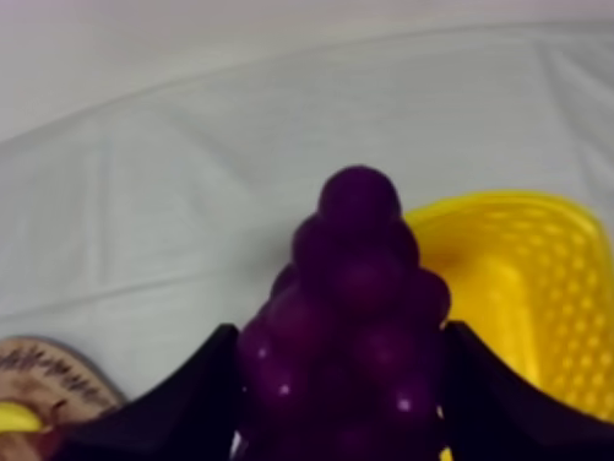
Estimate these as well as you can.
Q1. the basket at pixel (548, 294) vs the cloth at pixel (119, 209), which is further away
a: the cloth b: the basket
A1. a

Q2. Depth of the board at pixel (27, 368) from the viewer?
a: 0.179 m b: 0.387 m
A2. b

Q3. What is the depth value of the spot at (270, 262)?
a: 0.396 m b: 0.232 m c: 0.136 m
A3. a

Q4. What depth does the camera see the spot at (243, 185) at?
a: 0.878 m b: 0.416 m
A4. b

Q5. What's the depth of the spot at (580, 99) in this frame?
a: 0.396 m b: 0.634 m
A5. a

